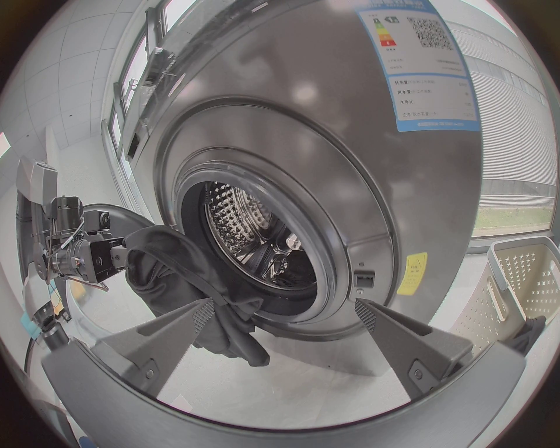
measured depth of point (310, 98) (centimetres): 8.6
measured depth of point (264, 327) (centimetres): 34.0
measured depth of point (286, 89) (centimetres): 8.8
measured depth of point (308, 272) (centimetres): 41.5
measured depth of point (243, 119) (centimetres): 11.7
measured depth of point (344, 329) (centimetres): 20.3
